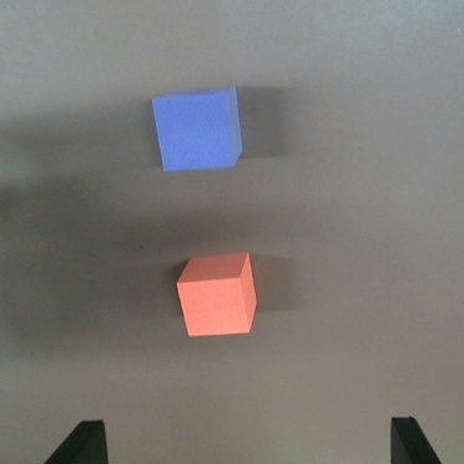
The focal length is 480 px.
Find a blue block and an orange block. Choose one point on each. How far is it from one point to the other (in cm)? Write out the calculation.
Blue block: at (198, 131), depth: about 38.8 cm
Orange block: at (216, 283), depth: about 45.2 cm
Difference in the image plane: about 12.7 cm
Depth difference = 45.2 - 38.8 = 6.4 cm
Total distance = sqrt(difference in the image plane^2 + depth difference^2) = sqrt(12.7^2 + 6.4^2) = 14.2 cm
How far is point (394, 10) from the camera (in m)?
0.398
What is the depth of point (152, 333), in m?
0.549
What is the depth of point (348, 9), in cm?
40.0
